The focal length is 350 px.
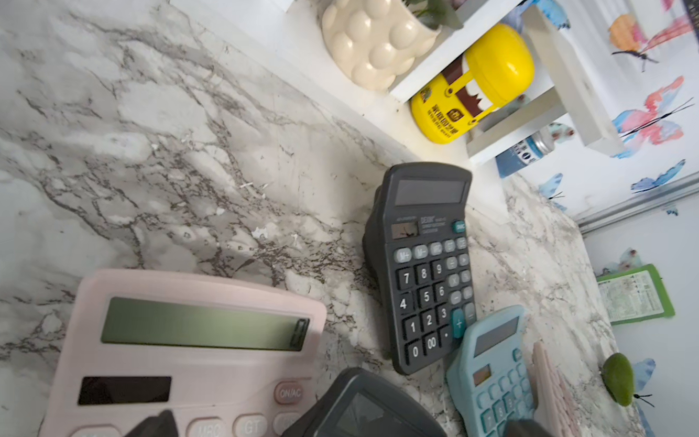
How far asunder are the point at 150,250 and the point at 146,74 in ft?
0.375

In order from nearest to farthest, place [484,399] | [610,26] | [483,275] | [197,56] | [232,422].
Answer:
[232,422]
[197,56]
[484,399]
[483,275]
[610,26]

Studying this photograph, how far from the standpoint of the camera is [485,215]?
0.501 m

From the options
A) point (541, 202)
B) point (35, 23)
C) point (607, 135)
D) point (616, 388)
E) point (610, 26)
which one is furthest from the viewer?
point (541, 202)

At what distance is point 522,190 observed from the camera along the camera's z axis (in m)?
0.654

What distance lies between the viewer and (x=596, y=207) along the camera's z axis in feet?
2.651

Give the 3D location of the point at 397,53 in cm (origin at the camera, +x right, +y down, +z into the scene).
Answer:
(4.4, -14.4, 34.0)

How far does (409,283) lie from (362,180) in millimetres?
118

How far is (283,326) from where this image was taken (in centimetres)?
18.6

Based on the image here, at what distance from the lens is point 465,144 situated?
505mm

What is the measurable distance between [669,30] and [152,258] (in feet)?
2.184

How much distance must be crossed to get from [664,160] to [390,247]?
0.726 meters

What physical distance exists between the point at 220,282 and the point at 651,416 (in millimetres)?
871

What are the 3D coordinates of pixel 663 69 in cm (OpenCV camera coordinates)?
(45.8, -20.3, 54.3)

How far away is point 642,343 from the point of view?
0.718 meters

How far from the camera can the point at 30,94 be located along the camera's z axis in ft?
0.591

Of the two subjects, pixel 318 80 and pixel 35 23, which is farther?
pixel 318 80

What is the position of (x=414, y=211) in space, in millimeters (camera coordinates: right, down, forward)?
(50, -4, 278)

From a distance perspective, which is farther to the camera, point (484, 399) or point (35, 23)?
point (484, 399)

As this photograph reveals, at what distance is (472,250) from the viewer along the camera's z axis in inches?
17.41

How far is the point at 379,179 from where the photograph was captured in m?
0.361

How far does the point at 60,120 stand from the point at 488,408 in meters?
0.363

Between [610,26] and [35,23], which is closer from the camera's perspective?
[35,23]
